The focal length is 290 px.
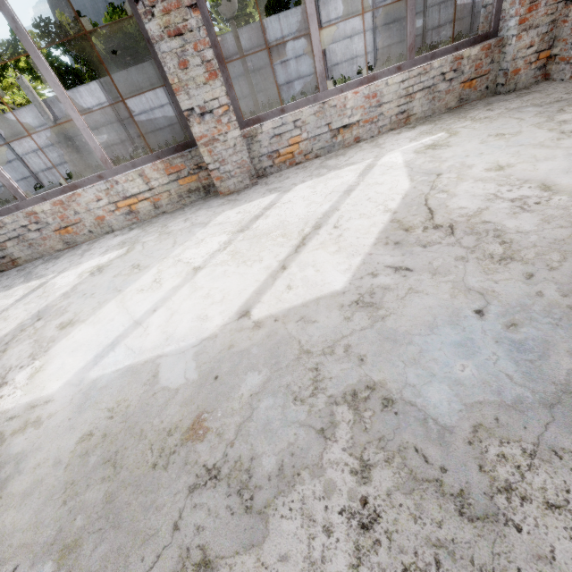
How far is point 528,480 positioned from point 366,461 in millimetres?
593

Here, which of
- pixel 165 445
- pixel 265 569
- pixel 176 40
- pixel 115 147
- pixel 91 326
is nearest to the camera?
pixel 265 569

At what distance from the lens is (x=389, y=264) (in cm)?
219

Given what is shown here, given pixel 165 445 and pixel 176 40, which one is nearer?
pixel 165 445

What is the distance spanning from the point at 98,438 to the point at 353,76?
801 inches

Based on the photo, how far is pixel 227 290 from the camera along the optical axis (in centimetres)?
250

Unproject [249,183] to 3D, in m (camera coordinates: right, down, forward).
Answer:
(-0.54, -1.52, 4.25)

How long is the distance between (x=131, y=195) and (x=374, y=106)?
12.3 ft

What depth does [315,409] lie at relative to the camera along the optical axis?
1.51 meters

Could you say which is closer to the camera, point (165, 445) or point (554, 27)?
point (165, 445)

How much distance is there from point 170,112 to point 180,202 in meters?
14.8

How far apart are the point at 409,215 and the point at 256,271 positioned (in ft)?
4.88

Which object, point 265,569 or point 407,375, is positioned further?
point 407,375

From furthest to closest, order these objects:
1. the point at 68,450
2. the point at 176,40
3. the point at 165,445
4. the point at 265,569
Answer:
the point at 176,40
the point at 68,450
the point at 165,445
the point at 265,569

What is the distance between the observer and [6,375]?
2.46 metres

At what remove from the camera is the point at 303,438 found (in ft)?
4.66

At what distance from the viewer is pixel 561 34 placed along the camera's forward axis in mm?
3848

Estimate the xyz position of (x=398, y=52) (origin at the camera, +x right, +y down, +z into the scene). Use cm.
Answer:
(639, -1330, 1628)

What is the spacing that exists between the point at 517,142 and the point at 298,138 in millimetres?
2644

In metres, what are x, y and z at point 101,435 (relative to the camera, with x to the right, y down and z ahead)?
(-1.13, 0.92, 1.75)

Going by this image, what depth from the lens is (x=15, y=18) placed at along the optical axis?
303 cm

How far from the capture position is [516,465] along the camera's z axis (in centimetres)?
113

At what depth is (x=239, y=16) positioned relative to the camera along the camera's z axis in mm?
15523
